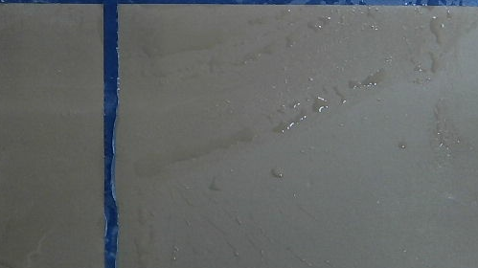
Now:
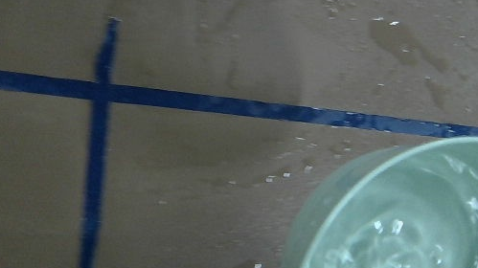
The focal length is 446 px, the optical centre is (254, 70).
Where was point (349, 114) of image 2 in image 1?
out of view
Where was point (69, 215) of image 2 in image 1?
[99, 97]
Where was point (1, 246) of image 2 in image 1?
[50, 125]
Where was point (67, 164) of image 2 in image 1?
[92, 56]
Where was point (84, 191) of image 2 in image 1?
[109, 77]
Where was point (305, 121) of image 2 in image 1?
[286, 3]
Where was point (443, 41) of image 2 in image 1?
out of view
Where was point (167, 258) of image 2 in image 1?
[182, 129]
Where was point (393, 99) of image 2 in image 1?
out of view
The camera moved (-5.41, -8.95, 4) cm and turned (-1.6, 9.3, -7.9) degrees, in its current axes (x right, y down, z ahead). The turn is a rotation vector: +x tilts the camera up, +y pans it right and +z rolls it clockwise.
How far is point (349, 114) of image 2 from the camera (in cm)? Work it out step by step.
Match in image 1: out of view, so can't triangulate
Depth by eye ~ 28.9 cm
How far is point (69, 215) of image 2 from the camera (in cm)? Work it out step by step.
Match in image 1: (99, 97)
Lens distortion: small
Without the rotation = (99, 97) rotated by (1.6, -9.3, 7.9) degrees = (11, 58)
Disparity in y = 58 - 215 = -157 px
Pixels from centre = 58 - 70 = -12 px
Depth = (focal length * move down - pixels from centre * move ahead) / disparity = (446 * (-8.95) - (-12) * 4) / (-157) = (-3991.7 - (-48)) / (-157) = -3943.7 / (-157) = 25.1 cm
